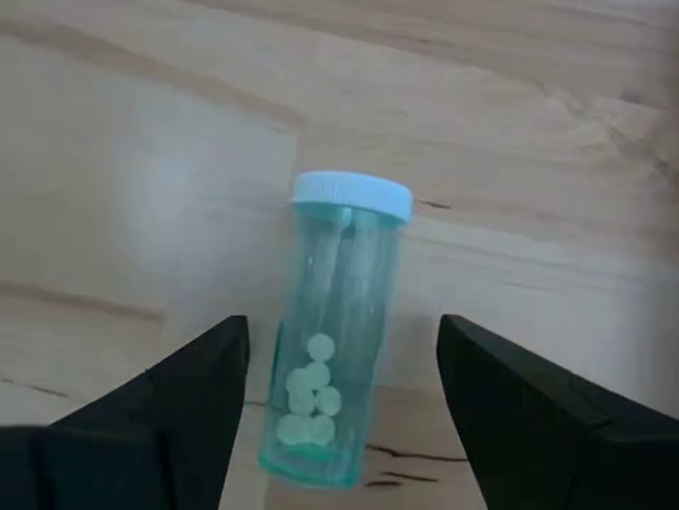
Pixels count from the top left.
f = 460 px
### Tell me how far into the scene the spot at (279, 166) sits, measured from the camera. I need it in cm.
Approximately 11.5 cm.

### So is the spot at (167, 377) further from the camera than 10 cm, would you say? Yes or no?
no

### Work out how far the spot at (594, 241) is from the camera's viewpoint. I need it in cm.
12.7 cm.

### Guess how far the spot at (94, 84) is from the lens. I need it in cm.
Estimated at 10.9 cm.

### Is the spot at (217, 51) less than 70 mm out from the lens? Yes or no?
no

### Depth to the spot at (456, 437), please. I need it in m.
Approximately 0.115 m.

